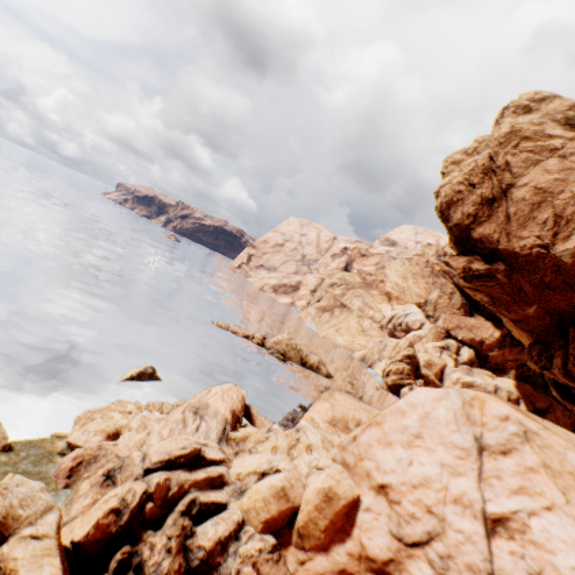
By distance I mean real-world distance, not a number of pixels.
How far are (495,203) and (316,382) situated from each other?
2787cm

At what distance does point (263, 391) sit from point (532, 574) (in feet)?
102

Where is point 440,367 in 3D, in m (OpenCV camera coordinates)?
(23.42, 11.94, 74.47)

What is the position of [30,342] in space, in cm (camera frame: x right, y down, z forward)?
(-1712, 362, 2763)

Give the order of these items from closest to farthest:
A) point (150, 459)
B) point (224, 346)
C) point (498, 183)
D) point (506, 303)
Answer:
point (150, 459)
point (498, 183)
point (506, 303)
point (224, 346)

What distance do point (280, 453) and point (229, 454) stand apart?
205cm

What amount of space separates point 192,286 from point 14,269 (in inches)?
1581

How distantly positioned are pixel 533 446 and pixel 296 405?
31.1 m

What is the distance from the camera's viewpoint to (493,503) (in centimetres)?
1266

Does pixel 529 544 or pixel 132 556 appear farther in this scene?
pixel 132 556

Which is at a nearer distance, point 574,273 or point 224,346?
point 574,273

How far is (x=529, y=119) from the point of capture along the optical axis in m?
50.0

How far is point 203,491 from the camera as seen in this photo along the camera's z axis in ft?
47.5

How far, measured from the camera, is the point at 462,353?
77277 millimetres

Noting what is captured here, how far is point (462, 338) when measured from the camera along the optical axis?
77.8 m

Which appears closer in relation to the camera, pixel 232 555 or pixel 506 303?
pixel 232 555

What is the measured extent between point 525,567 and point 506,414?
3453 mm

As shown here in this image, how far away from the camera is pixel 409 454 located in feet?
45.2

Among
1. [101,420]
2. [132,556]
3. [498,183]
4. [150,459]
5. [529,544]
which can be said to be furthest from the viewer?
[498,183]

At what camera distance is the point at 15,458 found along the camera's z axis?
17.2 m

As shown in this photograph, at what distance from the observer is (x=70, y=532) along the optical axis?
43.3 feet

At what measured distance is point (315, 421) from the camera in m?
18.3

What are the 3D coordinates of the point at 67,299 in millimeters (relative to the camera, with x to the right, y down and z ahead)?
(-20866, 1044, 39203)
